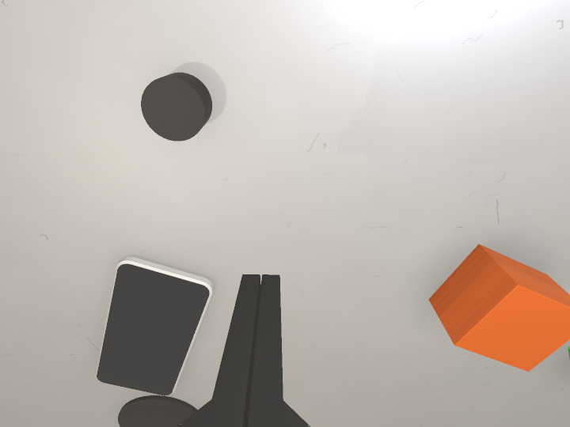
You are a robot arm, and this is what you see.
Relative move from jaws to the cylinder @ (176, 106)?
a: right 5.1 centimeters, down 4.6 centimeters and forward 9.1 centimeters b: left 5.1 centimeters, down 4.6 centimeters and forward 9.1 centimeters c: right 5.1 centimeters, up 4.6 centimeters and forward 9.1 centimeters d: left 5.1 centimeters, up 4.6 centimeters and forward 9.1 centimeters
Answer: d: left 5.1 centimeters, up 4.6 centimeters and forward 9.1 centimeters
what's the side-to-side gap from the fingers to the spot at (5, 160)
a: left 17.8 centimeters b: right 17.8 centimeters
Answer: a: left 17.8 centimeters
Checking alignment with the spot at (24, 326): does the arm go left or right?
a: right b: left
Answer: b: left
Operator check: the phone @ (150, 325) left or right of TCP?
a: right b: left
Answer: b: left
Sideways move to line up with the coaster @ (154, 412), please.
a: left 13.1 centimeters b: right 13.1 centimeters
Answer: a: left 13.1 centimeters
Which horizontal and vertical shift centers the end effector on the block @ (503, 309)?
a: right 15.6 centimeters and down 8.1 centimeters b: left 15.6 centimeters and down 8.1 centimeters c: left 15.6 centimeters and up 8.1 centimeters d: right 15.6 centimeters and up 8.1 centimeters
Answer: a: right 15.6 centimeters and down 8.1 centimeters
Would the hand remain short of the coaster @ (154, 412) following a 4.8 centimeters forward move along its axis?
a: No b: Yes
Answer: b: Yes
